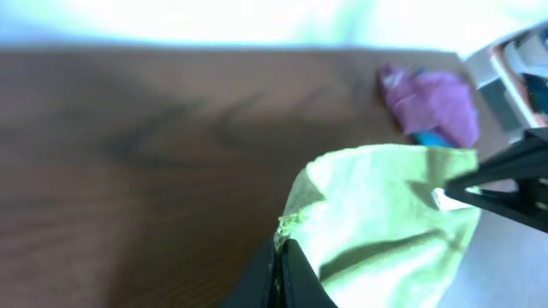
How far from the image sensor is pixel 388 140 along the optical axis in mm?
444

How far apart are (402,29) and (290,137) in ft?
1.254

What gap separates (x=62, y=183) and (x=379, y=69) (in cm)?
50.2

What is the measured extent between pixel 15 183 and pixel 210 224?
142 millimetres

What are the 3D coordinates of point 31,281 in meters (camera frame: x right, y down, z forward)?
(-0.158, 0.081, 0.177)

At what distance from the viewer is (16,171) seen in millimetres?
193

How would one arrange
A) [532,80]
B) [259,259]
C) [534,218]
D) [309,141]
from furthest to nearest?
[532,80] → [309,141] → [534,218] → [259,259]

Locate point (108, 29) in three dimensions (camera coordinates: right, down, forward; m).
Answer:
(-0.158, -0.118, 0.259)

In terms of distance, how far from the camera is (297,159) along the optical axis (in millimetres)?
332

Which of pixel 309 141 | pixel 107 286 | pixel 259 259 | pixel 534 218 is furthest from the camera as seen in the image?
pixel 309 141

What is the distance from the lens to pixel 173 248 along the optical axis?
22.7 cm

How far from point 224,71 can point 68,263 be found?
0.768ft

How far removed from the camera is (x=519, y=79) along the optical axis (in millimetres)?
997

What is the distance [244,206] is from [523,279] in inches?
22.26

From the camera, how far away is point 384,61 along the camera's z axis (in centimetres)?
54.0

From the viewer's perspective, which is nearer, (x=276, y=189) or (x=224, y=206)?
(x=224, y=206)

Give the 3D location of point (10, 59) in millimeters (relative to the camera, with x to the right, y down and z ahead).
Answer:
(-209, -75, 217)

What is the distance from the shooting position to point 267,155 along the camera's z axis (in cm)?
31.2

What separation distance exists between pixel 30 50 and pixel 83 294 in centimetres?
19.8

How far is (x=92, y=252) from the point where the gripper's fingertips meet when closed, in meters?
0.171

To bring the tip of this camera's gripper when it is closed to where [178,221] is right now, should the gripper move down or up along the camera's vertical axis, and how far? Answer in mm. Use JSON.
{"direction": "down", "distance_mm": 23}

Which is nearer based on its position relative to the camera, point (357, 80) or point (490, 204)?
point (490, 204)

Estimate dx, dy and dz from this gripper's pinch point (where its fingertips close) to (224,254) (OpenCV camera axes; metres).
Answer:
(-0.045, 0.055, 0.151)

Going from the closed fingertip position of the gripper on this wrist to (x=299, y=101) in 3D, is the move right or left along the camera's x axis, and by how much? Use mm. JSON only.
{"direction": "right", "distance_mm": 31}

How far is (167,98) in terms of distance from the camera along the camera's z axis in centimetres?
27.4

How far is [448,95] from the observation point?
1.667 ft

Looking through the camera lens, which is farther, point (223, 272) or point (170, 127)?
point (170, 127)
